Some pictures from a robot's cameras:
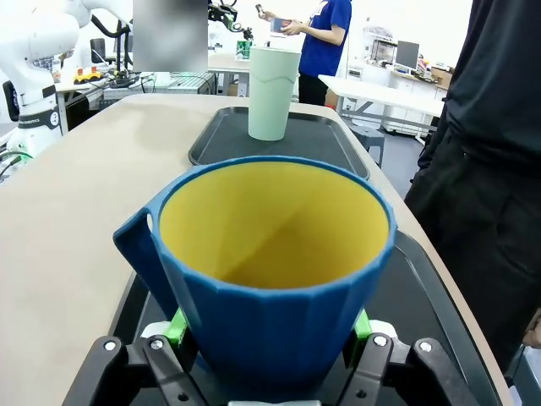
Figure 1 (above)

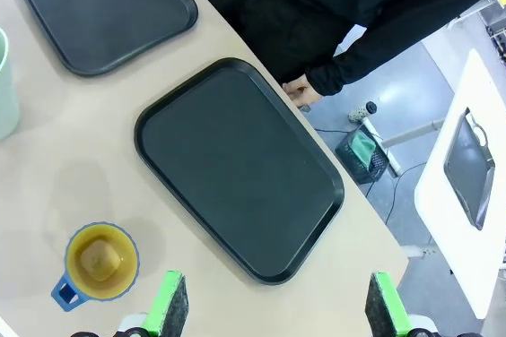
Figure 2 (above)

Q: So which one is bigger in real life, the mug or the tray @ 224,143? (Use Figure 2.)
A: The tray
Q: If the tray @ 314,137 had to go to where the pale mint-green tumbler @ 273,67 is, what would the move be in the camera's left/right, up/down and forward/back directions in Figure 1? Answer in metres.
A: Left by 0.080 m; up by 0.088 m; back by 0.120 m
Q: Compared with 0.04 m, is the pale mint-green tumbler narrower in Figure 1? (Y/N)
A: N
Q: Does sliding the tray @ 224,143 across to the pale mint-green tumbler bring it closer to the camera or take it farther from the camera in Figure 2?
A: Closer
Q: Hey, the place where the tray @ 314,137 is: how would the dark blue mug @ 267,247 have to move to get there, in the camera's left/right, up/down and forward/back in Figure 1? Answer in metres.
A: Right by 0.085 m; up by 0.155 m; forward by 0.434 m
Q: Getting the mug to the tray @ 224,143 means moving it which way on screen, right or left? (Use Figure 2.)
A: Right
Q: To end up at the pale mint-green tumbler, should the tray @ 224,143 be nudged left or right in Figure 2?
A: Left
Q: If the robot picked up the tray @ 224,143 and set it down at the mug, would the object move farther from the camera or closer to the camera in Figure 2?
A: Closer
